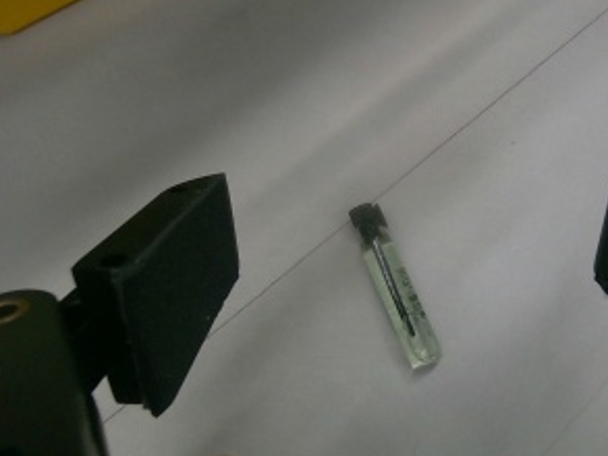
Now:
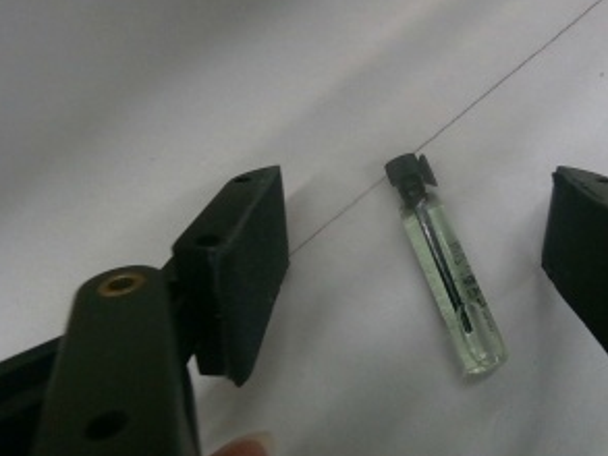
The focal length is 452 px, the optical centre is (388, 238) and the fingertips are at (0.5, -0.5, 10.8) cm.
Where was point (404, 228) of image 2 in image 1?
[363, 259]
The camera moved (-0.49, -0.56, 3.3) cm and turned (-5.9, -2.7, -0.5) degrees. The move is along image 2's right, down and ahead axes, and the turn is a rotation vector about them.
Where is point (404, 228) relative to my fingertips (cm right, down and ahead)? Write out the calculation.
In image 1: (363, 259)
Lens distortion: small
Without the rotation = (363, 259) rotated by (5.9, 2.7, 0.5) degrees = (384, 212)
Shift in x = 384 − 404 = -20 px
Pixels from centre = 384 − 388 = -4 px
Depth = (focal length × move right − pixels from centre × move ahead) / shift = (452 × (-0.49) − (-4) × 3.3) / (-20) = (-221.48 − (-13.2)) / (-20) = -208.28 / (-20) = 10.4 cm
Right of the camera = (x − centre x) × depth / focal length = (404 − 388) × 10.4 / 452 = 0.4 cm
Down from the camera = (y − centre y) × depth / focal length = (228 − 238) × 10.4 / 452 = -0.2 cm
Offset = (right, down, depth) − fingertips = (0.4, -0.2, 10.4) − (0.5, -0.5, 10.8) = (-0.1, 0.3, -0.4) cm
Between the fingers? yes
